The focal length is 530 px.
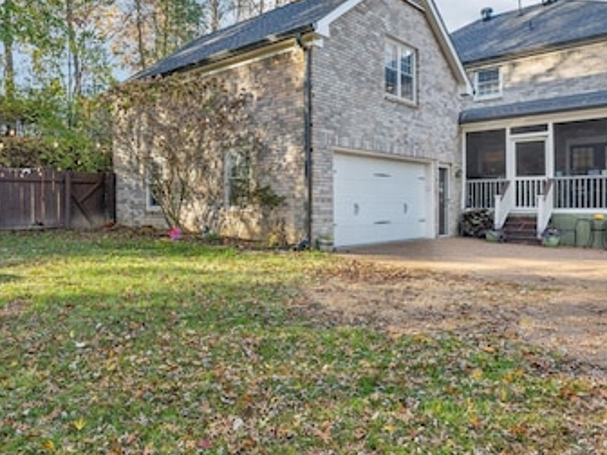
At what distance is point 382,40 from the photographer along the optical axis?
526 inches

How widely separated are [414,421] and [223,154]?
997 cm

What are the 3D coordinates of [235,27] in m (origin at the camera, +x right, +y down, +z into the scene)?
(-2.09, -5.95, 15.38)

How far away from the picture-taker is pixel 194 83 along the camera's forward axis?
1241 cm

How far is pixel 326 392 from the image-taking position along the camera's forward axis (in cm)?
384

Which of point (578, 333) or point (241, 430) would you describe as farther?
point (578, 333)

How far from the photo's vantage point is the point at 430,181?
15434 mm

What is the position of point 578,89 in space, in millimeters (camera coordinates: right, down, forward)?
(8334, -4307, 17666)

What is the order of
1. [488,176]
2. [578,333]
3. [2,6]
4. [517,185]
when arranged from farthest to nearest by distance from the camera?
[488,176], [517,185], [2,6], [578,333]

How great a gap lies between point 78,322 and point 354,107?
8.75 m

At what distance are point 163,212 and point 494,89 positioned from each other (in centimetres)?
1255

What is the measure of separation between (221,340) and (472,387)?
214 centimetres

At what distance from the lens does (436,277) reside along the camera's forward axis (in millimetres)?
8930

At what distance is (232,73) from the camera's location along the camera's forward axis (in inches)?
495

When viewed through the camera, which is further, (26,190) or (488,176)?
(488,176)

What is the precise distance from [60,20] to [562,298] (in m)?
14.8

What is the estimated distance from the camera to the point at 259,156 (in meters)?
12.0

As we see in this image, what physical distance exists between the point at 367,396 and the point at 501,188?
13700 millimetres

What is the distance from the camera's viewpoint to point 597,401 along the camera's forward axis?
3.97 m

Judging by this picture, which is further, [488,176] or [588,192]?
[488,176]

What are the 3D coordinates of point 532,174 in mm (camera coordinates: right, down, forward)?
(7494, -1821, 19024)

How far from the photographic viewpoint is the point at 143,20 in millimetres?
21842

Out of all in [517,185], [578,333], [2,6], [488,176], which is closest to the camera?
[578,333]
